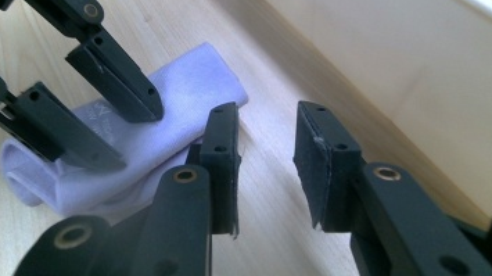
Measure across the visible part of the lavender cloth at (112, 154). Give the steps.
Real span ≈ 11.1 cm
Endpoints: (20, 200), (244, 90)
Apparent span = √((244 − 20)² + (200 − 90)²) = 250 px
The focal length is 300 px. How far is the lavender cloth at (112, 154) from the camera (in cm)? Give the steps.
Depth = focal length × real span ÷ apparent span = 300 × 11.1 ÷ 250 = 13.3 cm
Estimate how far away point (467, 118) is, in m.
0.097
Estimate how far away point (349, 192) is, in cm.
7.4
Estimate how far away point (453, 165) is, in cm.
11.6
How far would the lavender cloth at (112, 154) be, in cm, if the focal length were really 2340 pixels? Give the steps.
Depth = focal length × real span ÷ apparent span = 2340 × 11.1 ÷ 250 = 103.9 cm
